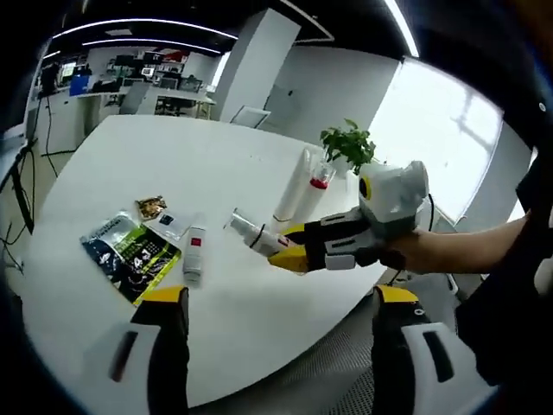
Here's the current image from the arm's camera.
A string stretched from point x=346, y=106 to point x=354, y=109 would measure 5.7 in.
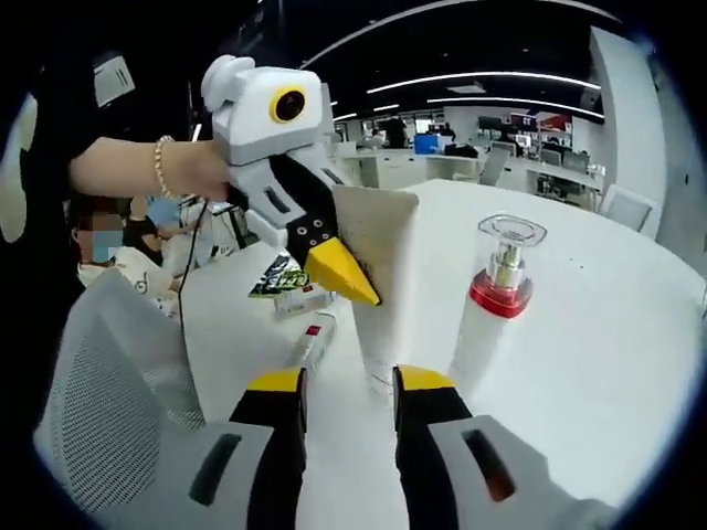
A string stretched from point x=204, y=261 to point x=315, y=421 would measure 71.9 in.
